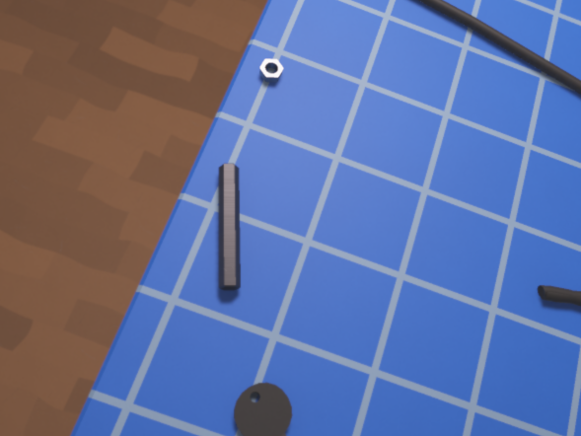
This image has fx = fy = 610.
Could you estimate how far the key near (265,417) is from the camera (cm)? The key near (265,417) sits about 24.1 cm away.
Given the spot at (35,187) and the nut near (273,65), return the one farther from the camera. The spot at (35,187) is the more distant one.
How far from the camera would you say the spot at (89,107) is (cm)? Approximately 122.8 cm.
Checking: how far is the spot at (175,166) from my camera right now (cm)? Around 120.6 cm.
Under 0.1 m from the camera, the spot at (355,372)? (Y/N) N
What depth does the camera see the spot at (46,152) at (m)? Close to 1.184 m.
